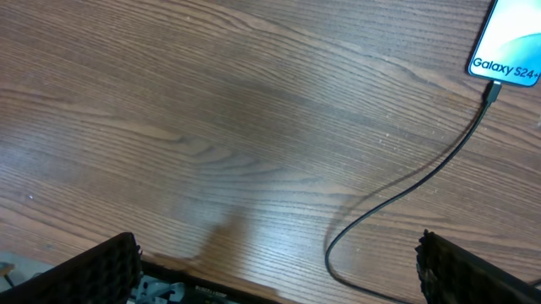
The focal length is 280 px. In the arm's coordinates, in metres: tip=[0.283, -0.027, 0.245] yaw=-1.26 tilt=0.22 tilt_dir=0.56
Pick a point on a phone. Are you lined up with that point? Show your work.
Phone: pixel (505, 58)
Going straight down, the gripper lands at: (282, 131)
Offset right in the picture: about 0.242 m
Offset up in the picture: about 0.087 m
Picture right, in the arm's axes = (cos(yaw), sin(yaw)) = (cos(-1.26), sin(-1.26)) = (0.306, -0.952)
Picture up, in the arm's axes = (-sin(yaw), cos(yaw)) = (0.952, 0.306)
Move = offset right * picture right + offset up * picture up = 0.242 * (0.306, -0.952) + 0.087 * (0.952, 0.306) = (0.157, -0.204) m
Target = tip + move = (0.283, -0.027) + (0.157, -0.204) = (0.440, -0.231) m
Length of the move = sqrt(0.157^2 + (-0.204)^2) = 0.257 m
Lined up (within 0.02 m)? 0.257 >= 0.02, so no
